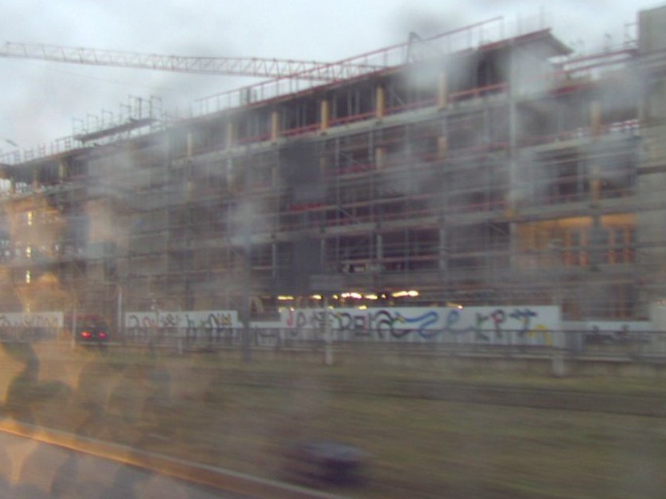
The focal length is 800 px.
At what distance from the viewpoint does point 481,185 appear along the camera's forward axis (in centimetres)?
5570

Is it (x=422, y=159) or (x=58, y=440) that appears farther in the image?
(x=422, y=159)

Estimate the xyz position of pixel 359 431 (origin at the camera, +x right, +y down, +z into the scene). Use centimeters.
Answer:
(42, 271, 1209)

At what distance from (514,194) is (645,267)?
8863 mm

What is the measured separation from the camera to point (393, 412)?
16.9m

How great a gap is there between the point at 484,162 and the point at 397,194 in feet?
29.0

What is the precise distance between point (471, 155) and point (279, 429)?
49260mm

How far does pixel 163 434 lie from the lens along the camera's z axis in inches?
420

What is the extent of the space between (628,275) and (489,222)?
9.80 m

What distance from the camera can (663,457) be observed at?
9.09m

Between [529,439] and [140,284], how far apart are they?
213 feet

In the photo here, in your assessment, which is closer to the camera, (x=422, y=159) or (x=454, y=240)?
(x=454, y=240)

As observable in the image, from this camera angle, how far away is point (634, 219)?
44614 mm

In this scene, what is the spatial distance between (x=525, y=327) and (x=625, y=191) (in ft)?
48.1

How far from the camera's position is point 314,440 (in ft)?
34.4

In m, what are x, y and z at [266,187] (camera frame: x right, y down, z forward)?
(-6.38, -5.70, 77.69)

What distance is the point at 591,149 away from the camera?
47.7 metres

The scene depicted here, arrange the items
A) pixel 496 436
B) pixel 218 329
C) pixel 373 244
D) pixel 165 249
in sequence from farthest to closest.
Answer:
pixel 165 249 > pixel 218 329 > pixel 373 244 > pixel 496 436

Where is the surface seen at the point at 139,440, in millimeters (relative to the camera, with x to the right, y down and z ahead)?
(-2422, 2324, 9926)

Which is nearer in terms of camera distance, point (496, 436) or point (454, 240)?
point (496, 436)

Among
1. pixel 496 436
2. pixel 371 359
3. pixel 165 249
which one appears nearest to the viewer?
pixel 496 436

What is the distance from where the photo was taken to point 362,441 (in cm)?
1063

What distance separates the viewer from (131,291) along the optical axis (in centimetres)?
7715
